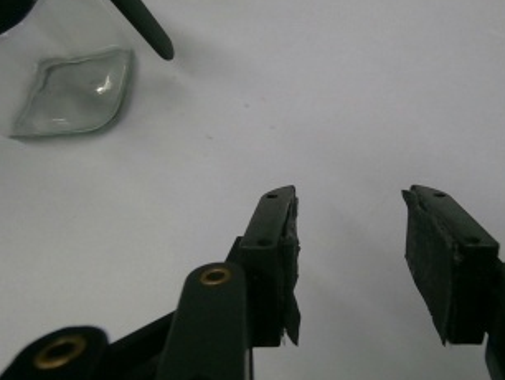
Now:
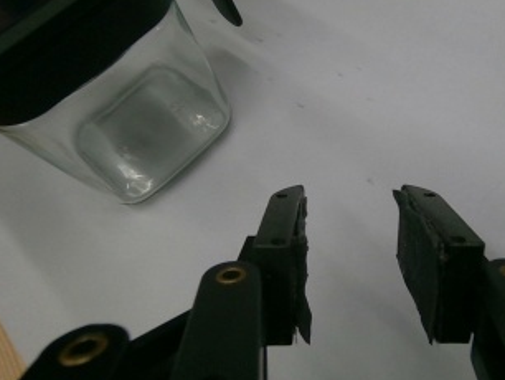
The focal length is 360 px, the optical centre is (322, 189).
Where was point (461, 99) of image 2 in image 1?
[353, 119]
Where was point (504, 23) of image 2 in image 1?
[393, 46]
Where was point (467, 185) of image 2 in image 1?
[357, 198]
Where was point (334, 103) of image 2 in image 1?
[238, 130]
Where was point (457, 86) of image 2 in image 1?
[351, 107]
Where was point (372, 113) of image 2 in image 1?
[273, 137]
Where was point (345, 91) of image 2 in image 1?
[249, 119]
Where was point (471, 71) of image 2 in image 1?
[363, 92]
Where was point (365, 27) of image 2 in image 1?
[269, 57]
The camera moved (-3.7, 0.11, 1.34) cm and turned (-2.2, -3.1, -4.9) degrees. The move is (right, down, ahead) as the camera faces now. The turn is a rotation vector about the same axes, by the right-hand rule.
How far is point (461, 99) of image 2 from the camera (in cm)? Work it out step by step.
Same point in image 1: (353, 119)
Lens distortion: small
Corrected for the turn = (353, 119) rotated by (2.2, 3.1, 4.9) degrees = (380, 108)
Disparity in x = 380 − 461 = -81 px
Pixels from centre = 380 − 322 = 58 px
Depth = (focal length × move right − pixels from centre × move ahead) / disparity = (360 × (-3.7) − 58 × 1.34) / (-81) = (-1332 − 77.72) / (-81) = -1409.72 / (-81) = 17.4 cm
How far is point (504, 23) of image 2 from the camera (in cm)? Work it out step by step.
Same point in image 1: (393, 46)
Lens distortion: small
Corrected for the turn = (393, 46) rotated by (2.2, 3.1, 4.9) degrees = (428, 35)
Disparity in x = 428 − 504 = -76 px
Pixels from centre = 428 − 322 = 106 px
Depth = (focal length × move right − pixels from centre × move ahead) / disparity = (360 × (-3.7) − 106 × 1.34) / (-76) = (-1332 − 142.04) / (-76) = -1474.04 / (-76) = 19.4 cm
